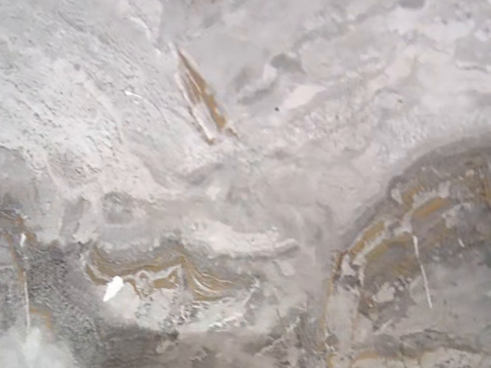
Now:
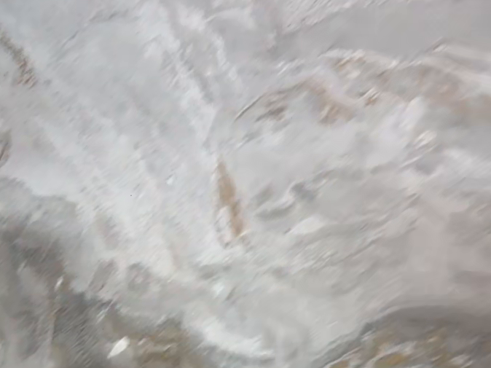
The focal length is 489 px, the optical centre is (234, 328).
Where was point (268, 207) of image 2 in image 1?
[249, 89]
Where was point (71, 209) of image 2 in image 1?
[17, 156]
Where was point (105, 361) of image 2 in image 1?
[102, 307]
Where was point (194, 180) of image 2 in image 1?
[156, 84]
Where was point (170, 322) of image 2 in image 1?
[167, 243]
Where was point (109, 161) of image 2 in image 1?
[49, 91]
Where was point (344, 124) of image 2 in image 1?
out of view
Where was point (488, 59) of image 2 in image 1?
out of view
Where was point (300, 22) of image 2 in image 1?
out of view
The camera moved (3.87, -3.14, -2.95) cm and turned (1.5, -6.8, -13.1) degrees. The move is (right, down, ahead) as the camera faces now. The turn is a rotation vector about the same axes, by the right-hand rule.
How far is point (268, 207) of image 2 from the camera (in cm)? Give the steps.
Same point in image 1: (249, 89)
Lens distortion: small, but non-square pixels can throw off triangulation
Estimated depth ≈ 25.6 cm
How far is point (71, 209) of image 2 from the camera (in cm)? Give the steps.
Same point in image 1: (17, 156)
Lens distortion: small, but non-square pixels can throw off triangulation
Estimated depth ≈ 31.1 cm
